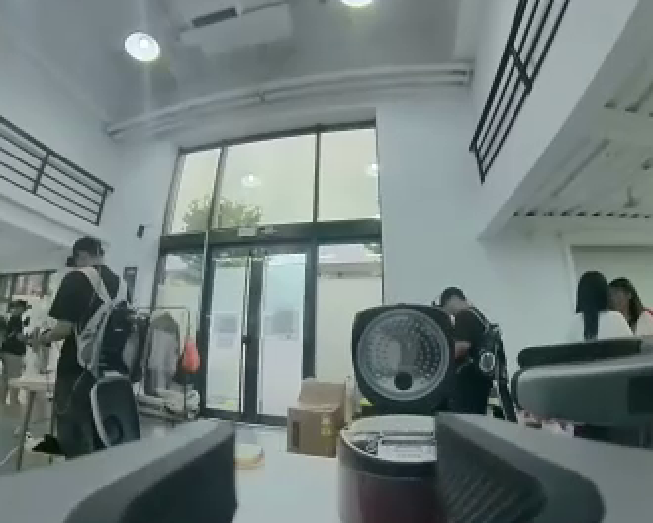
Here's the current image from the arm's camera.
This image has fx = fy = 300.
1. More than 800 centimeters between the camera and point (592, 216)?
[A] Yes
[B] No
[B]
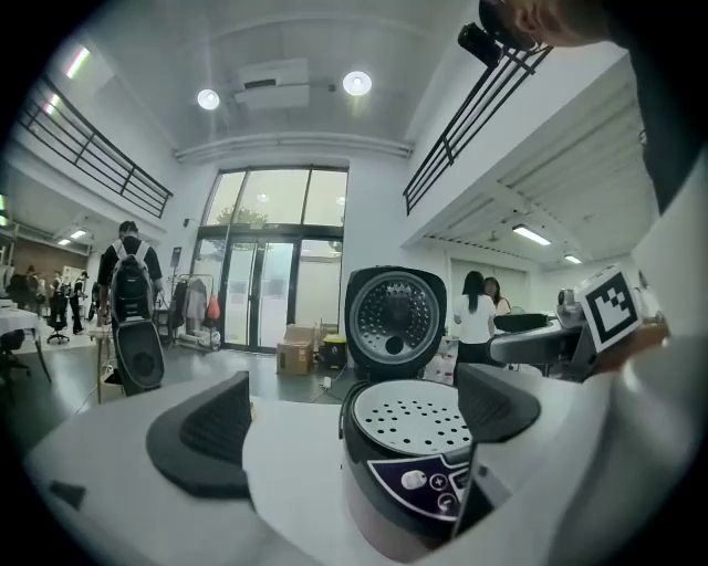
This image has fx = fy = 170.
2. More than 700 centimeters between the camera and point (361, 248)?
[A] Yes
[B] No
[B]
